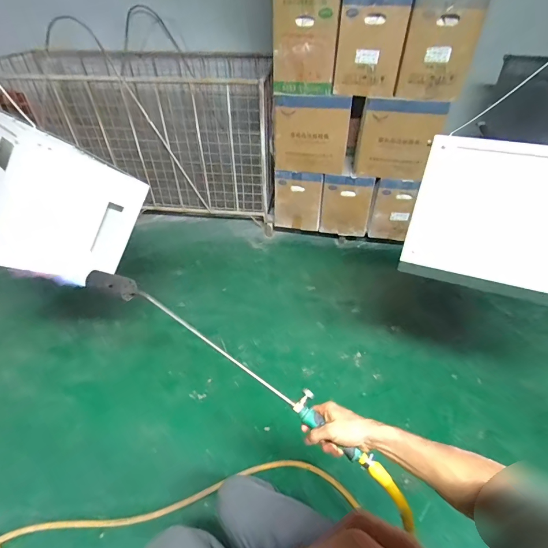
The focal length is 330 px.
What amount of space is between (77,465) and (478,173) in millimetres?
1650

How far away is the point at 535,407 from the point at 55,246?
1776 mm

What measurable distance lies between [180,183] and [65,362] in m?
1.27

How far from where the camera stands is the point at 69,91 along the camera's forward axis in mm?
1971

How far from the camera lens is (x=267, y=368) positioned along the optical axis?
1.43m

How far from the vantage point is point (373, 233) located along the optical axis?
6.568 feet

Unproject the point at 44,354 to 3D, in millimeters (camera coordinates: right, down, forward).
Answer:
(-1036, 368, 1496)

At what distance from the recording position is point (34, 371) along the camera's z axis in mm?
1453

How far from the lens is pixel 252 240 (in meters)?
2.28

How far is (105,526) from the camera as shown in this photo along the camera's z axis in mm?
969

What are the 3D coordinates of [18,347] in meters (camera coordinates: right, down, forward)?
(-1.171, 0.339, 1.518)

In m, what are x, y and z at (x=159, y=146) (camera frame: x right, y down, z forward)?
(-0.688, -0.758, 2.063)

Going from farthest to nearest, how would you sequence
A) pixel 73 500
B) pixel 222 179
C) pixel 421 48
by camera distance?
1. pixel 222 179
2. pixel 421 48
3. pixel 73 500

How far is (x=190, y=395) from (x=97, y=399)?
0.39 metres

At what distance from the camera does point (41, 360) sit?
4.862ft

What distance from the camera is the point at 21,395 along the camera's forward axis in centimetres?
138.8

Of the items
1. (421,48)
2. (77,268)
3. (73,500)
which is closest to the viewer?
(77,268)

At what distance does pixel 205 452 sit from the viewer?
1.19m

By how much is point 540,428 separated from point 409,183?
1251mm

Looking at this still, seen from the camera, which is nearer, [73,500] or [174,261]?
[73,500]

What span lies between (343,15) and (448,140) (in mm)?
1068

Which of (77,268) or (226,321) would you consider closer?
(77,268)

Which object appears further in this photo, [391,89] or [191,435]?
[391,89]
